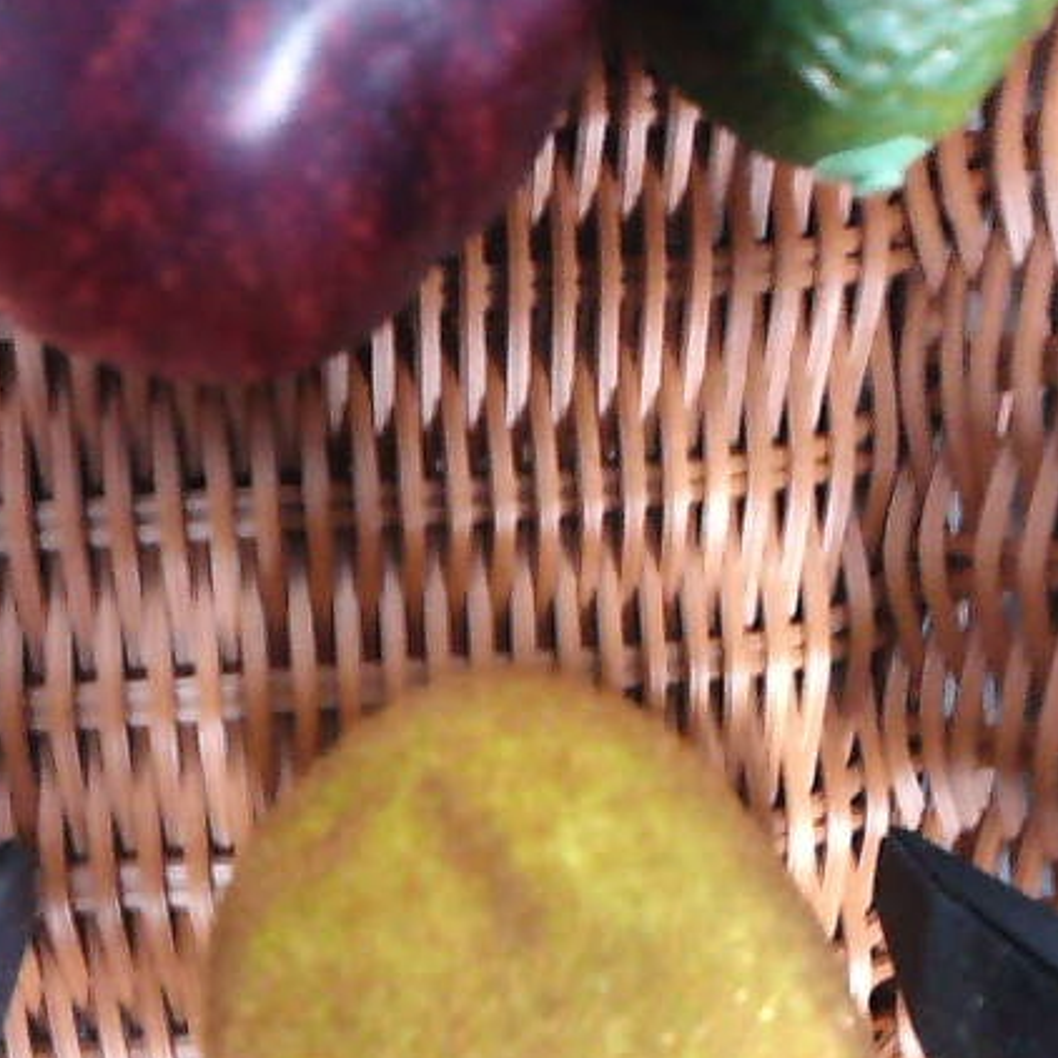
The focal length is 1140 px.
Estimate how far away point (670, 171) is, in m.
0.130
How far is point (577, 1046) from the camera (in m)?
0.092
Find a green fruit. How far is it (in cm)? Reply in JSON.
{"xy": [841, 63], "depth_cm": 9.4}
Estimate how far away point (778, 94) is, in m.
0.099
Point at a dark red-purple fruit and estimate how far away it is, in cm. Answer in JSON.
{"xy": [179, 156], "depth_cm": 7.6}
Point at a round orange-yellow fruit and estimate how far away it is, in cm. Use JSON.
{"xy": [542, 956], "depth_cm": 9.0}
